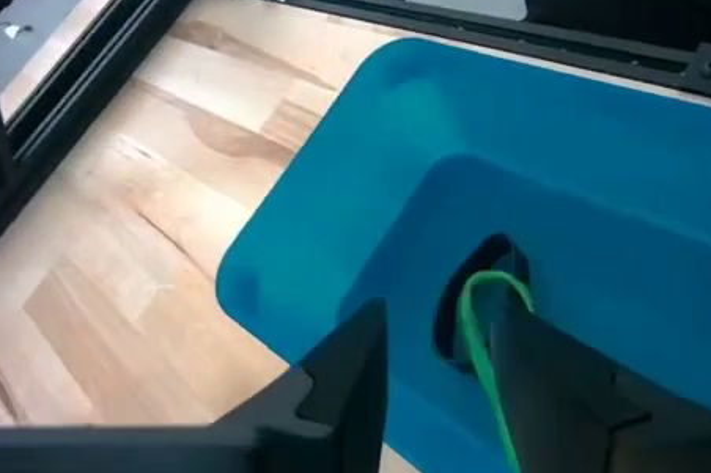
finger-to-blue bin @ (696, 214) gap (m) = 0.126
